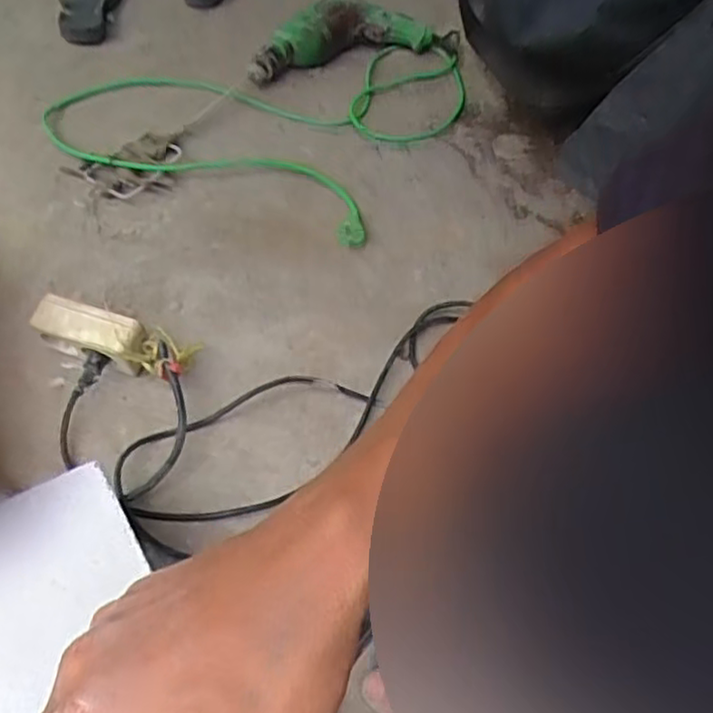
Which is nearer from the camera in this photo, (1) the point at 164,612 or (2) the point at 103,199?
(1) the point at 164,612

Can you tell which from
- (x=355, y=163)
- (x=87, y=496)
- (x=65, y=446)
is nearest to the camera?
(x=87, y=496)

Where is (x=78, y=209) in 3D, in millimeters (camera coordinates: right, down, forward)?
(-324, -171, 787)

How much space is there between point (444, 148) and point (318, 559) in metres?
0.79

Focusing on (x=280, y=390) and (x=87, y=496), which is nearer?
(x=87, y=496)

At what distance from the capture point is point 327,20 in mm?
941

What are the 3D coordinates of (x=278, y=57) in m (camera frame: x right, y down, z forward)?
(-0.111, -0.421, 0.953)

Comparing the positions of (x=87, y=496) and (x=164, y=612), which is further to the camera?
(x=87, y=496)

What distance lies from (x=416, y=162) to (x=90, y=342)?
18.79 inches

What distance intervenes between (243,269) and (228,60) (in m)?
0.35

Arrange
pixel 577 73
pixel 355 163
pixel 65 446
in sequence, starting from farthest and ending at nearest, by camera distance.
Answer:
pixel 355 163
pixel 577 73
pixel 65 446

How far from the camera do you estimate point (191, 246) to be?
0.77 metres

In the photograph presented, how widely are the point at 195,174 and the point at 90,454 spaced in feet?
1.19

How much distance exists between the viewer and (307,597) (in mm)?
227

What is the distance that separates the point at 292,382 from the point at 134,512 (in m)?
0.19

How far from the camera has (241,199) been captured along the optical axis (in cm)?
81.0

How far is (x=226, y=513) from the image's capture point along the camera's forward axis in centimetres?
58.0

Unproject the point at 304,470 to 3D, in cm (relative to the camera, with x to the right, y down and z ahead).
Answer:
(-4.7, 10.3, 61.2)

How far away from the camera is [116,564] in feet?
1.52

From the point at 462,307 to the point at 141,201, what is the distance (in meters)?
0.40

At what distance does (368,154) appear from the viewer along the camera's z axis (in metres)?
0.90

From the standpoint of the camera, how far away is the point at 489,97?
3.405ft

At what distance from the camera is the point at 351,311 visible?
717 millimetres
